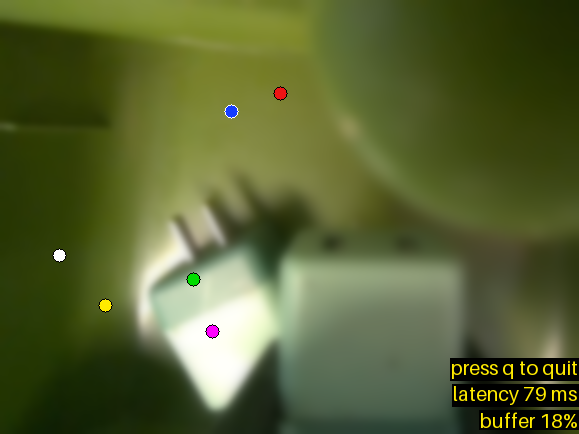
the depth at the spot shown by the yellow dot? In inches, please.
6.4 in

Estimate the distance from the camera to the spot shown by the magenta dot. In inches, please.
4.9 in

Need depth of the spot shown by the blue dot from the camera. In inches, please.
5.5 in

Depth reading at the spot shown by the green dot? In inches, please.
4.8 in

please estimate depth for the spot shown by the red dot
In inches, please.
5.4 in

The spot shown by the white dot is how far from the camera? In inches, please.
5.4 in

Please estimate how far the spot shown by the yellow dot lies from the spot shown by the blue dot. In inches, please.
3.7 in

